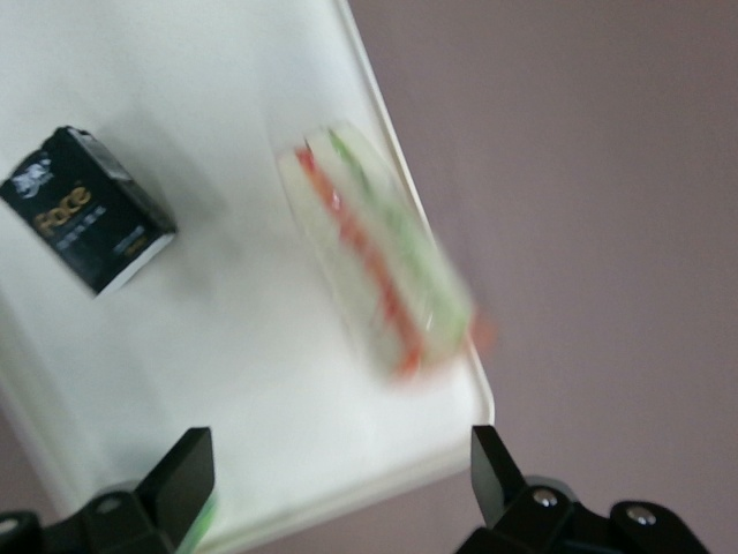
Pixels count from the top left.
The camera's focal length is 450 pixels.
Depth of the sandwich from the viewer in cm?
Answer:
~25.9 cm
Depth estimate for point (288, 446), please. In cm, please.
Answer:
~28.4 cm
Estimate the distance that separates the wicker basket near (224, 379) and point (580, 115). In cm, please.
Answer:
no wicker basket in view
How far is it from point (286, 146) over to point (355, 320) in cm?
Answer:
~11.0 cm
